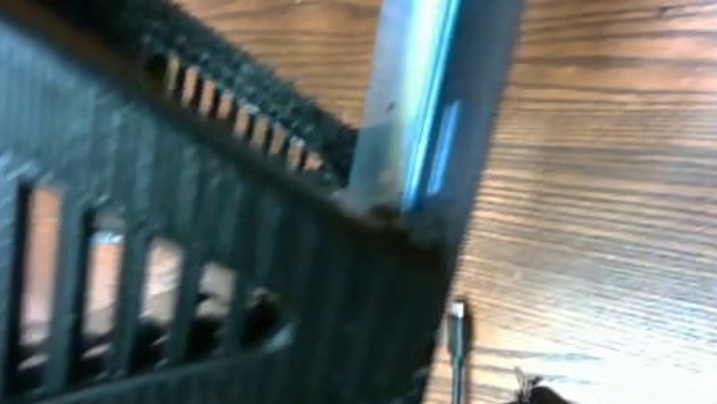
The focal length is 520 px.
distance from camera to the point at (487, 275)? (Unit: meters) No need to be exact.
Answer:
0.24 meters
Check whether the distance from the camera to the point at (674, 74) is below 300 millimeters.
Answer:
yep
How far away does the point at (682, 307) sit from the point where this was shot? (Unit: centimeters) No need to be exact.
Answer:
19 centimeters
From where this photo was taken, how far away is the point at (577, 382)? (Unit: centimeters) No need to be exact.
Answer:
23 centimeters
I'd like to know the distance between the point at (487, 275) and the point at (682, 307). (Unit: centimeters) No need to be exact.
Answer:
8 centimeters
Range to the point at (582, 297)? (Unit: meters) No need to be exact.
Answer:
0.22 meters
